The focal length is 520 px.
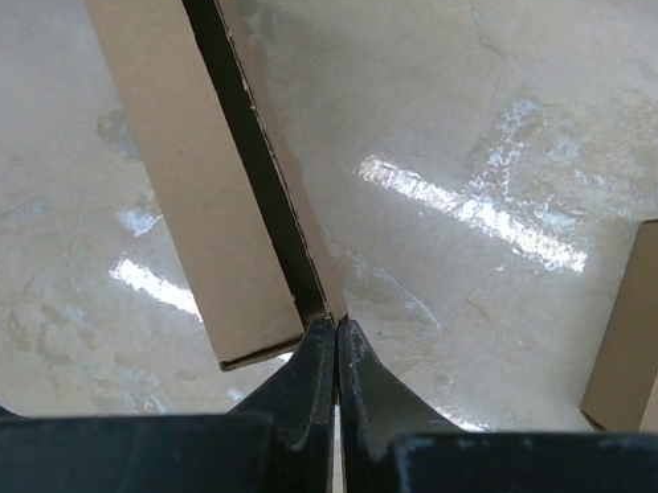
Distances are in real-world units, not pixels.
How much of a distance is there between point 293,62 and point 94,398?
231 mm

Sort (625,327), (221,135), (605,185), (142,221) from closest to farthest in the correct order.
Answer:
(221,135)
(625,327)
(605,185)
(142,221)

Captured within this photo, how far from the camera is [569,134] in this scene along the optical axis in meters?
0.284

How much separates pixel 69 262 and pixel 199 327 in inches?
3.49

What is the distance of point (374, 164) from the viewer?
0.296 m

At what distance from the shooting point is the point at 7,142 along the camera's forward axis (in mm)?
319

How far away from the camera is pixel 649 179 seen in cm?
28.0

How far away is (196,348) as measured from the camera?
1.005 feet

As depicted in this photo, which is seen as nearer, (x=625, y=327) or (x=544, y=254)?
(x=625, y=327)

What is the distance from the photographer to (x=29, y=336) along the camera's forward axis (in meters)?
0.317

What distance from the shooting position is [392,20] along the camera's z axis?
295mm

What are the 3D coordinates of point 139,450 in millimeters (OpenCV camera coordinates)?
(-12, 13, 32)

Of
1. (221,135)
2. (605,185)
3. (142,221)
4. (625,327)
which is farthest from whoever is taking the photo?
(142,221)

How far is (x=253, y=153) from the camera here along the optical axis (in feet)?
0.581

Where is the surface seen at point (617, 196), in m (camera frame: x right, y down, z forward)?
(0.158, -0.028, 0.282)

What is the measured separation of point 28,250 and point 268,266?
0.733ft

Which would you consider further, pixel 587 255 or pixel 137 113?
pixel 587 255

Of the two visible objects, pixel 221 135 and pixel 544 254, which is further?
pixel 544 254

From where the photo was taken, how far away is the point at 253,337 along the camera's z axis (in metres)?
0.162

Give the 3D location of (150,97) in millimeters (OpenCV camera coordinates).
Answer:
(-58, -48, 171)

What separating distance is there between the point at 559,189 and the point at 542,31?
8.8 cm

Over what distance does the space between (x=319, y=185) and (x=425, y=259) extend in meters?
0.073

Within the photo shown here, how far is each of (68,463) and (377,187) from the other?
0.271 m
